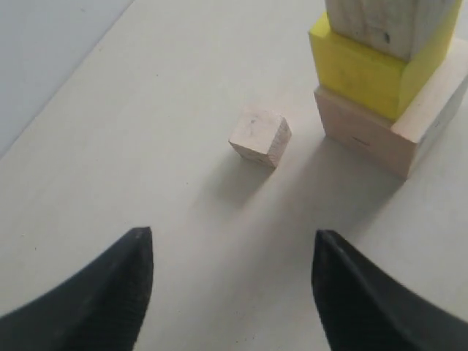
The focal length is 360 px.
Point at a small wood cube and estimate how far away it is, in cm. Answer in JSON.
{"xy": [260, 137], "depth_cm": 31.5}
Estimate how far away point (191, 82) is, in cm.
41.6
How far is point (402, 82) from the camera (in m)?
0.197
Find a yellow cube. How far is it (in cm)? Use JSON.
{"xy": [381, 82], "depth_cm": 20.7}
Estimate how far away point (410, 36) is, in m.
0.170
